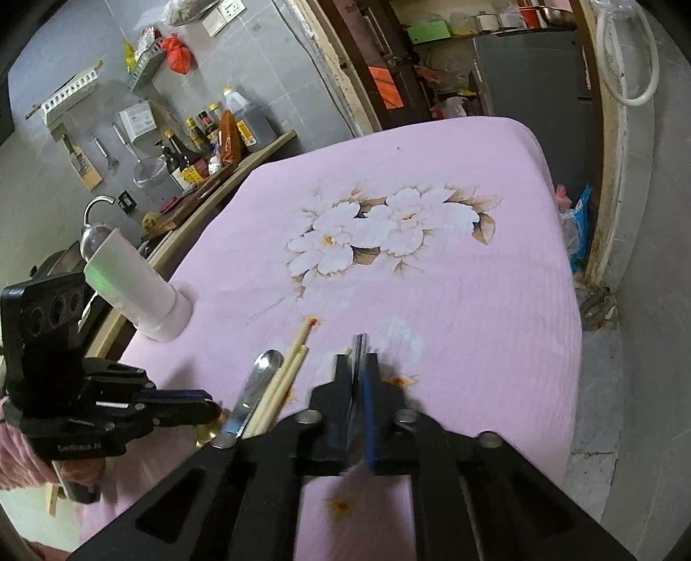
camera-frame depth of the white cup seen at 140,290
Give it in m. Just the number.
0.223
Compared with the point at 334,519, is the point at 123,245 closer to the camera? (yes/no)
No.
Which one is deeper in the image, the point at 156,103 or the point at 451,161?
point at 156,103
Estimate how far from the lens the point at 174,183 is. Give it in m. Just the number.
0.923
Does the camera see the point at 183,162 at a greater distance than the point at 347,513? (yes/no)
Yes.
